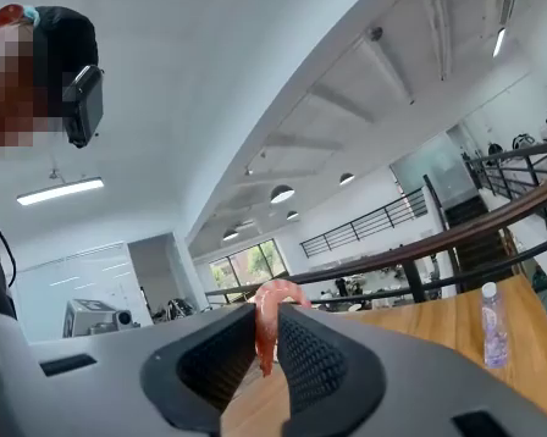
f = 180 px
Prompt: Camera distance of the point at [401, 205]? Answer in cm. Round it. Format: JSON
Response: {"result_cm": 462}

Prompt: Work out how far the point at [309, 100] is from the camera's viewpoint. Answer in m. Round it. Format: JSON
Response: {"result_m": 2.93}

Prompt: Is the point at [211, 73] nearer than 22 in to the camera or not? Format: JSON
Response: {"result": false}

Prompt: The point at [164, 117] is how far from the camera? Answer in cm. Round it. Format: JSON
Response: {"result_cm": 200}

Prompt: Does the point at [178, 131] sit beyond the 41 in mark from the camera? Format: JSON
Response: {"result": true}

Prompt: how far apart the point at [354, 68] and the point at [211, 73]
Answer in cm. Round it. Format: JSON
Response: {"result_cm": 260}

